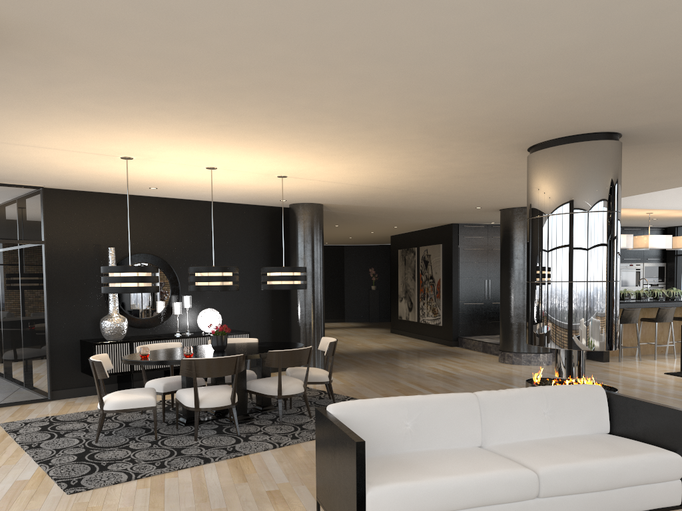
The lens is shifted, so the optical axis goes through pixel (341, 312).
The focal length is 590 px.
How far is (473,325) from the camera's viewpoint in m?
13.2

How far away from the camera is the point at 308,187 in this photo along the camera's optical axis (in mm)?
7744

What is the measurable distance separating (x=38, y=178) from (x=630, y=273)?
12942mm

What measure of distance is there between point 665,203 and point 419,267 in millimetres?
5671

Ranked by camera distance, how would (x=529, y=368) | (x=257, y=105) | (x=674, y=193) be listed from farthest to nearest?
(x=674, y=193) → (x=529, y=368) → (x=257, y=105)

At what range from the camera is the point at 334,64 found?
330cm

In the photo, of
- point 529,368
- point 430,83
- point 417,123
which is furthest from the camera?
point 529,368

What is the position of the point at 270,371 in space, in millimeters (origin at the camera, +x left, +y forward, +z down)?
(818, 6779, 690)

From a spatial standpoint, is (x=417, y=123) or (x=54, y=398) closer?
(x=417, y=123)

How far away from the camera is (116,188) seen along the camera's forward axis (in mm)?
7627

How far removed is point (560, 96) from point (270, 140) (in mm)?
2387

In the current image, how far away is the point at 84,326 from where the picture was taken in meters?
7.83

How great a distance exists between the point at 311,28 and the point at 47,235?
592 centimetres

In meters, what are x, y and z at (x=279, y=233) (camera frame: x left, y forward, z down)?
(1.02, 9.70, -1.30)

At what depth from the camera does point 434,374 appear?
931 cm

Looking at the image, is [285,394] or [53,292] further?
[53,292]

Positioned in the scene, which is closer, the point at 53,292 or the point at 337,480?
the point at 337,480

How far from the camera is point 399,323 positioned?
52.6 ft

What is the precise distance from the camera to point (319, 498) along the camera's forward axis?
3.55 meters

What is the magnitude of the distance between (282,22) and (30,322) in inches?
240

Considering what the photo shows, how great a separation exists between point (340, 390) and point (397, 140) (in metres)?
3.94

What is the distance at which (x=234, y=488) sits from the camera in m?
4.32

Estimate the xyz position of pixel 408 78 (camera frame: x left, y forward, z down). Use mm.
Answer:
(-408, 3546, -1410)
